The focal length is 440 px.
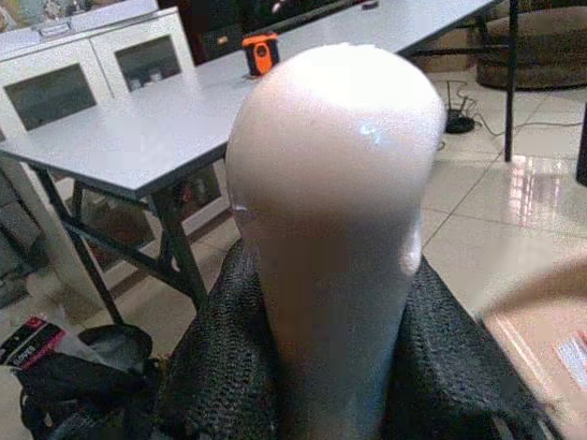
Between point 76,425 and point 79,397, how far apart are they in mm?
54

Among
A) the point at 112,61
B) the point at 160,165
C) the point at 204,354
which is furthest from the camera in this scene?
the point at 112,61

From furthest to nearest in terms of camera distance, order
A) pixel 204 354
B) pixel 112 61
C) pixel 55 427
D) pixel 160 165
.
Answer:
pixel 112 61, pixel 55 427, pixel 160 165, pixel 204 354

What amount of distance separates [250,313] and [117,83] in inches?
57.19

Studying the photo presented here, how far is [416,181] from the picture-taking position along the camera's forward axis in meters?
0.061

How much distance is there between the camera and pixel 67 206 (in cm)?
126.8

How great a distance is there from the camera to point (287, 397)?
0.224ft

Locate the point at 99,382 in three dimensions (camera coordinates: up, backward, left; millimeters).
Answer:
(-316, -836, 376)

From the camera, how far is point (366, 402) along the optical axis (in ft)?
0.219

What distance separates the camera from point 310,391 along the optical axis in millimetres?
65

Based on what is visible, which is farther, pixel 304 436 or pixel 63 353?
pixel 63 353

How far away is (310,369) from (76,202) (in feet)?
3.478

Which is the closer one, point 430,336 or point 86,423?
point 430,336

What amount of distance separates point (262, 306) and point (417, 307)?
2.3cm

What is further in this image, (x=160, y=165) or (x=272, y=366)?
(x=160, y=165)

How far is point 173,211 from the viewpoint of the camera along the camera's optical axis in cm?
62.1

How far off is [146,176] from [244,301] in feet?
1.713

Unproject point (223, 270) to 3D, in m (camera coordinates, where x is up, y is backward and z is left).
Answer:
(-0.009, -0.075, 0.012)

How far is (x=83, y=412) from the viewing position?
0.802 metres

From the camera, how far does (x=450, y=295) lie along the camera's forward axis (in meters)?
0.071

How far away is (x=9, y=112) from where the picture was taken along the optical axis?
115.1cm

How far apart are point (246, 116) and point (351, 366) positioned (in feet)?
0.128

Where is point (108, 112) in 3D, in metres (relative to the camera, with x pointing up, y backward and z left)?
(0.245, -0.987, 0.420)
